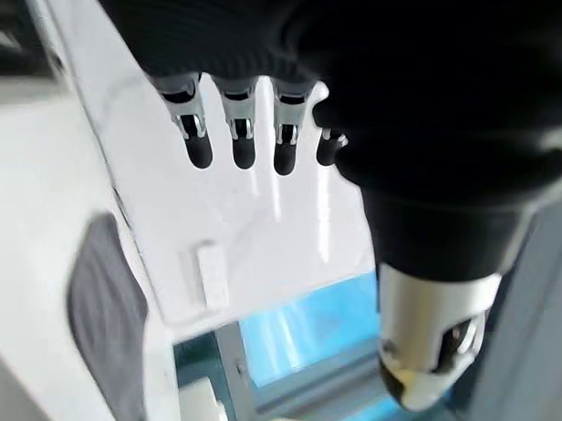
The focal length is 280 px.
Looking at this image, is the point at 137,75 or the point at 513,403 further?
the point at 513,403

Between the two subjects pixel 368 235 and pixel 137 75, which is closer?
pixel 137 75

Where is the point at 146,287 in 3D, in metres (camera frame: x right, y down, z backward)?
(-0.383, 0.218, -0.794)

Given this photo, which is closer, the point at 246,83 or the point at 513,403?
the point at 246,83

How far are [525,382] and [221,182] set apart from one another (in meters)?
2.65

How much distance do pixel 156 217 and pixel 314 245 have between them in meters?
0.54

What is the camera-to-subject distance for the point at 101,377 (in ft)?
1.00

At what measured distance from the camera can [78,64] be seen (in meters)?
0.56

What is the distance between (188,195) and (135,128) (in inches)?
7.72

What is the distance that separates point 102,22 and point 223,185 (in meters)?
0.41

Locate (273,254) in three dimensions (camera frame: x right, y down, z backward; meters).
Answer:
(-0.030, 0.151, -0.956)

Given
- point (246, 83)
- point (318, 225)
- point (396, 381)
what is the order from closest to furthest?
point (396, 381) < point (246, 83) < point (318, 225)

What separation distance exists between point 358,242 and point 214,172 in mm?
644

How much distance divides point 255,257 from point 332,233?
302 mm

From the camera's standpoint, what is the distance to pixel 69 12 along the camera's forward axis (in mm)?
526

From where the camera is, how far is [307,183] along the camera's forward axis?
0.90 m

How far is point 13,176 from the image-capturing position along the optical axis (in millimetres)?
250

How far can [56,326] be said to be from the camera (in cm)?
24.8

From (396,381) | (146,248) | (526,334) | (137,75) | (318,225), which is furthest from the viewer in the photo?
(526,334)

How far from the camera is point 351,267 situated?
116.2 cm

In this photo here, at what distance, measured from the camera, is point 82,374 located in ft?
0.89

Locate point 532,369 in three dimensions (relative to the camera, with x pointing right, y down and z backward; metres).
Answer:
(1.801, 1.141, -1.913)

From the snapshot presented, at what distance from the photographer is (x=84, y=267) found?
0.35 metres
